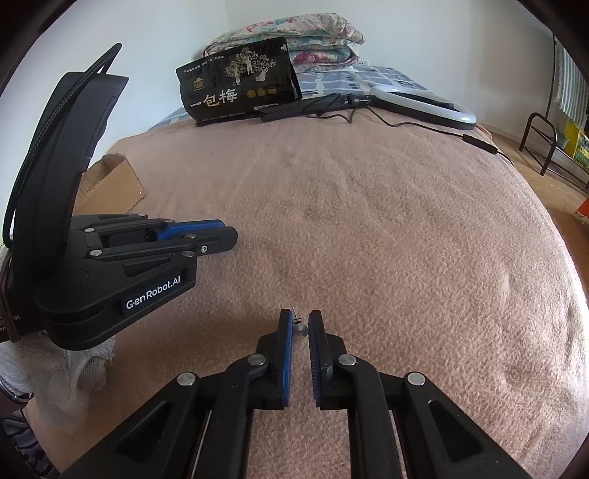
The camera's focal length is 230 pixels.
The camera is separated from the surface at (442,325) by 12 cm.
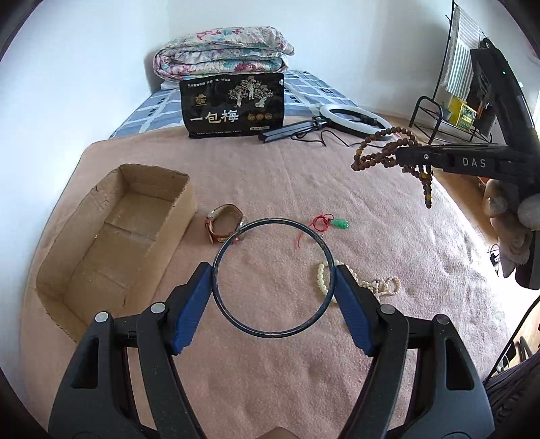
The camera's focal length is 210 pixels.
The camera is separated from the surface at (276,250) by 27 cm.
